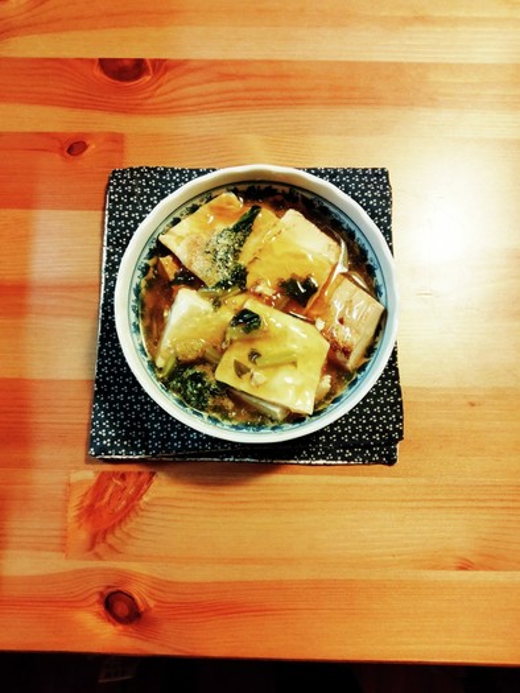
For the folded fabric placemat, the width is 207 millimeters.
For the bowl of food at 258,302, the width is 160 millimeters.
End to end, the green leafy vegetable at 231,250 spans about 49 millimeters.
